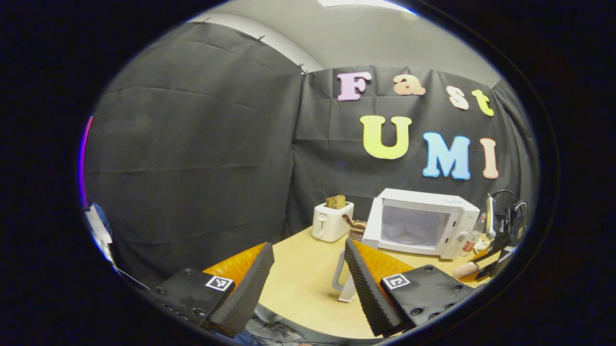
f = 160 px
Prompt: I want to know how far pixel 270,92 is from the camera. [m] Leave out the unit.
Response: 0.893

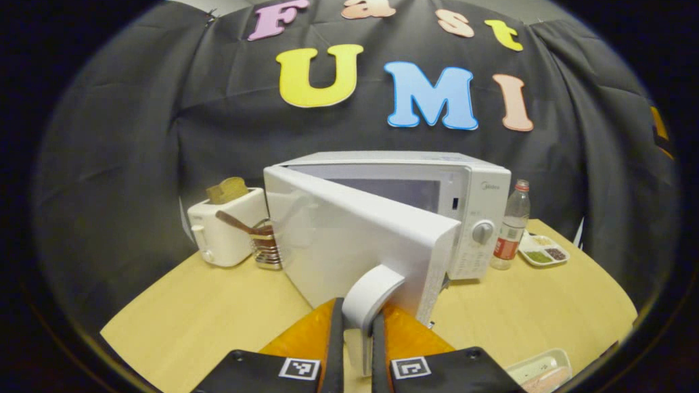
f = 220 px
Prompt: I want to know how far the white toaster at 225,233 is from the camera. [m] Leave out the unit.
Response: 0.471

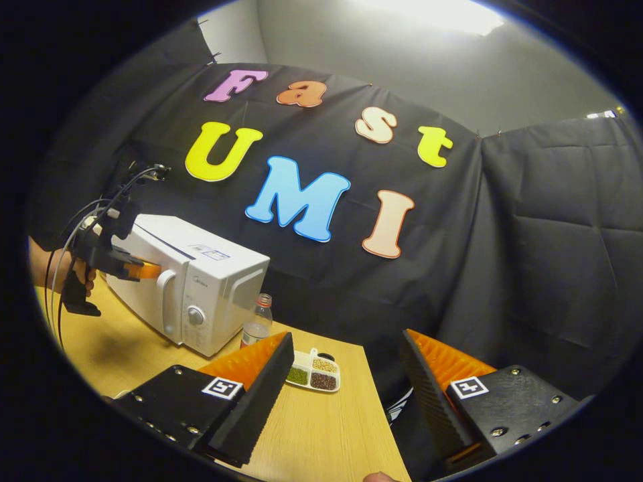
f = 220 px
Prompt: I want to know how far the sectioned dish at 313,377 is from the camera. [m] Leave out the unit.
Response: 0.436

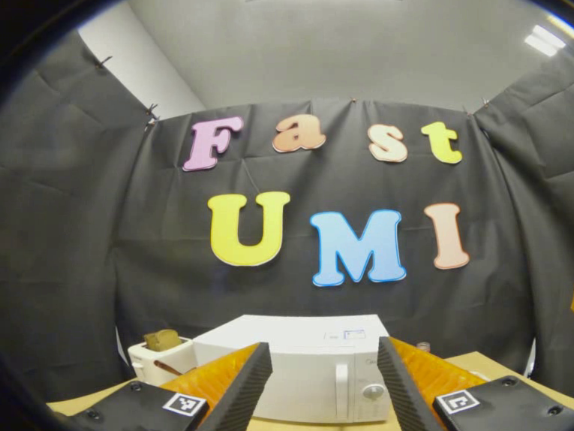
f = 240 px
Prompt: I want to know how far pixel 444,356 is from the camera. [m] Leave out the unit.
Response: 0.640

